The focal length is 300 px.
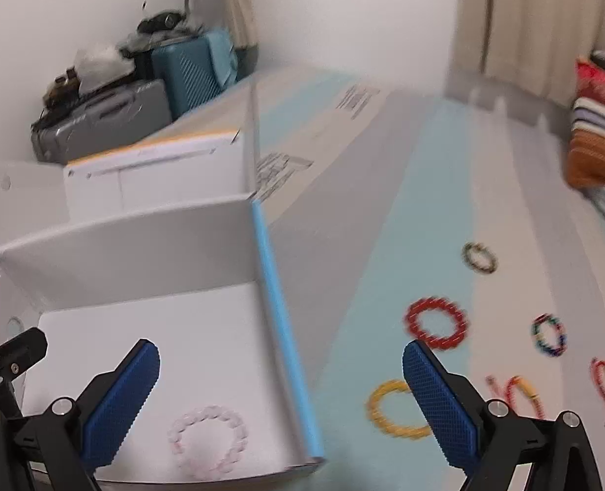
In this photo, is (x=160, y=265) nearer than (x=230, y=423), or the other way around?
(x=230, y=423)

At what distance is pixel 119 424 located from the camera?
6.6 centimetres

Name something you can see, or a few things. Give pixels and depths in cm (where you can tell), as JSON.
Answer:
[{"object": "dark bracelet", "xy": [480, 257]}, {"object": "pale blue-and-grey bed cover", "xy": [375, 284], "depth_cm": 35.9}, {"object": "red bead bracelet", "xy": [436, 323]}, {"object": "yellow bracelet", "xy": [394, 409]}]

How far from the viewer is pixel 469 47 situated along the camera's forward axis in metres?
0.752

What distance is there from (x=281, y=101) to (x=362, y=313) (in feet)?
2.615

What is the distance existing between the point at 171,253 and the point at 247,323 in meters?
0.111

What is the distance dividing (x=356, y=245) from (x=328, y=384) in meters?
0.204

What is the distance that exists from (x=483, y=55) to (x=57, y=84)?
4.499 feet

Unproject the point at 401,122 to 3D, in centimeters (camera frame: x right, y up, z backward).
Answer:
(29.2, 36.1, -80.4)

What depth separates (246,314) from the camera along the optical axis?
321 millimetres

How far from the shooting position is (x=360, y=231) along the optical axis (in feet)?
1.431

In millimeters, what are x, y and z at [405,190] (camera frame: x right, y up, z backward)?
(191, 103, -535)

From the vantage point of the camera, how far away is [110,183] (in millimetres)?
443

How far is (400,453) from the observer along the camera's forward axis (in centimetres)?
21.2

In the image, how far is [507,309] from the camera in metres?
0.327

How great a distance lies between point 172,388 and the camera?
0.826ft

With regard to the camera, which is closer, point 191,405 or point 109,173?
point 191,405
